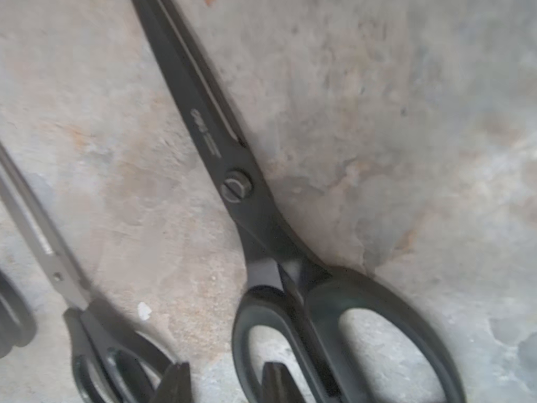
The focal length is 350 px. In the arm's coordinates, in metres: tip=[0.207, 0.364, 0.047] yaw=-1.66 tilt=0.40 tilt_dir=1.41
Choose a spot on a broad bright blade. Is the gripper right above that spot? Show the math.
Broad bright blade: at (36, 227)
Going straight down, the gripper lands at: (271, 280)
Offset right in the image ≈ -0.118 m
Offset up in the image ≈ -0.010 m (measured in the arm's xy plane; from this camera angle, the point appears above the landing spot)
Image right, in the arm's axes = (cos(yaw), sin(yaw)) = (cos(-1.66), sin(-1.66)) = (-0.089, -0.996)
Image up, in the arm's axes = (-sin(yaw), cos(yaw)) = (0.996, -0.089)
Move = offset right × image right + offset up × image up = -0.118 × (-0.089, -0.996) + (-0.010) × (0.996, -0.089) = (0.001, 0.118) m
Goal = tip + move = (0.207, 0.364) + (0.001, 0.118) = (0.208, 0.482) m
Length of the move = √(0.001² + 0.118²) = 0.118 m
Lined up (within 0.02 m)? 0.118 ≥ 0.02, so no
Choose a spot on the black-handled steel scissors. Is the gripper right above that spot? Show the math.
Black-handled steel scissors: at (298, 297)
Going straight down, the gripper lands at: (271, 280)
Offset right in the image ≈ 0.010 m
Offset up in the image ≈ -0.002 m
Image right, in the arm's axes = (cos(yaw), sin(yaw)) = (cos(-1.66), sin(-1.66)) = (-0.089, -0.996)
Image up, in the arm's axes = (-sin(yaw), cos(yaw)) = (0.996, -0.089)
Move = offset right × image right + offset up × image up = 0.010 × (-0.089, -0.996) + (-0.002) × (0.996, -0.089) = (-0.003, -0.010) m
Goal = tip + move = (0.207, 0.364) + (-0.003, -0.010) = (0.204, 0.354) m
Length of the move = √((-0.003)² + (-0.010)²) = 0.010 m
Lined up (within 0.02 m)? 0.010 < 0.02, so yes
